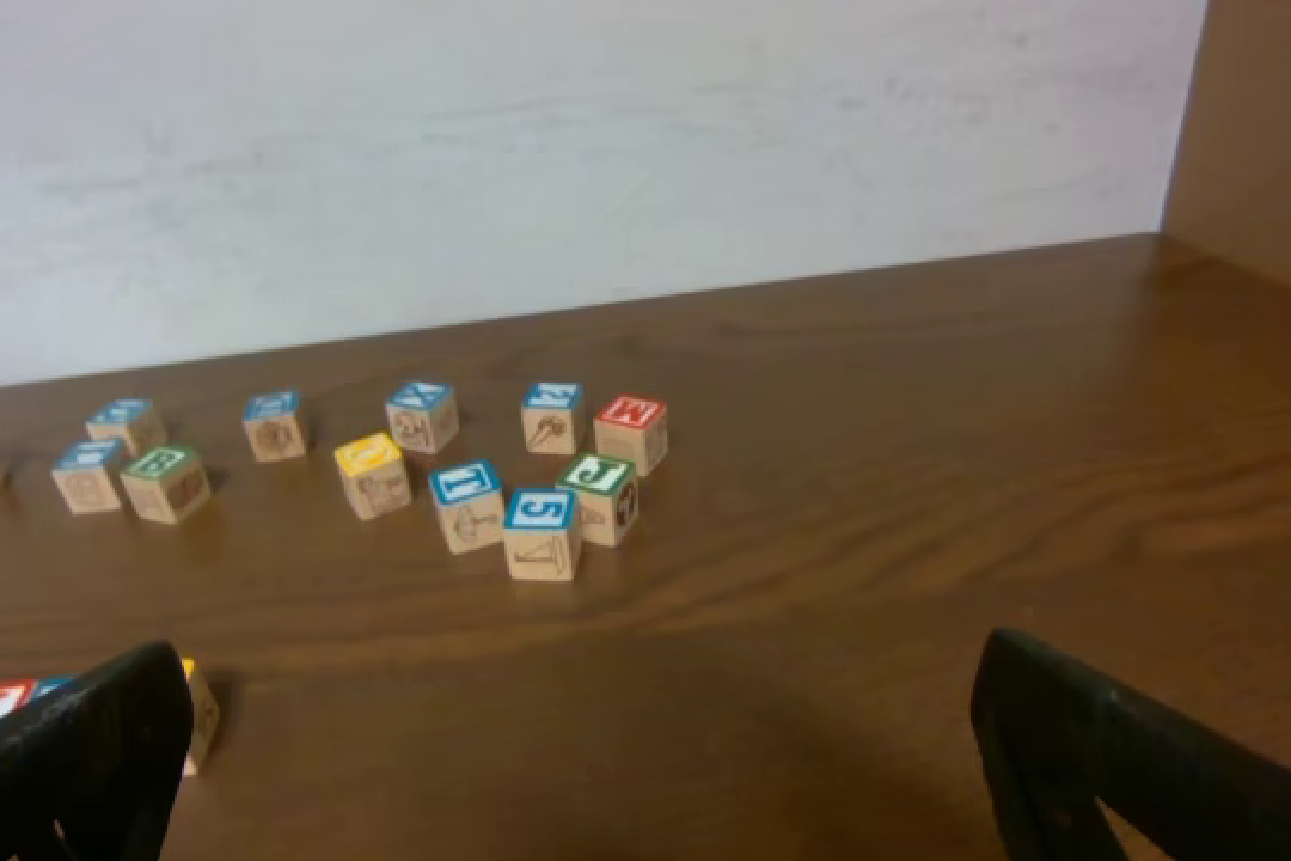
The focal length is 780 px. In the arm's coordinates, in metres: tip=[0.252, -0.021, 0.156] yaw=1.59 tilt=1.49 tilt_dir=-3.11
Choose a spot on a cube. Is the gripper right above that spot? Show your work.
Cube: at (421, 405)
Spot straight below the gripper: below the picture
Offset right in the picture ≈ -0.099 m
Offset up in the picture ≈ 0.327 m
Picture right, in the arm's axes = (cos(yaw), sin(yaw)) = (cos(1.59), sin(1.59)) = (-0.019, 1.000)
Picture up, in the arm's axes = (-sin(yaw), cos(yaw)) = (-1.000, -0.019)
Move = offset right × picture right + offset up × picture up = -0.099 × (-0.019, 1.000) + 0.327 × (-1.000, -0.019) = (-0.325, -0.105) m
Target = tip + move = (0.252, -0.021) + (-0.325, -0.105) = (-0.073, -0.126) m
Length of the move = √((-0.325)² + (-0.105)²) = 0.342 m
Lined up (within 0.02 m)? 0.342 ≥ 0.02, so no
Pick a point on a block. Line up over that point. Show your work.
Block: at (464, 486)
Spot straight below the gripper: below the picture
Offset right in the picture ≈ -0.064 m
Offset up in the picture ≈ 0.245 m
Picture right, in the arm's axes = (cos(yaw), sin(yaw)) = (cos(1.59), sin(1.59)) = (-0.019, 1.000)
Picture up, in the arm's axes = (-sin(yaw), cos(yaw)) = (-1.000, -0.019)
Move = offset right × picture right + offset up × picture up = -0.064 × (-0.019, 1.000) + 0.245 × (-1.000, -0.019) = (-0.244, -0.069) m
Target = tip + move = (0.252, -0.021) + (-0.244, -0.069) = (0.008, -0.090) m
Length of the move = √((-0.244)² + (-0.069)²) = 0.254 m
Lined up before the move (within 0.02 m)? 0.254 ≥ 0.02, so no
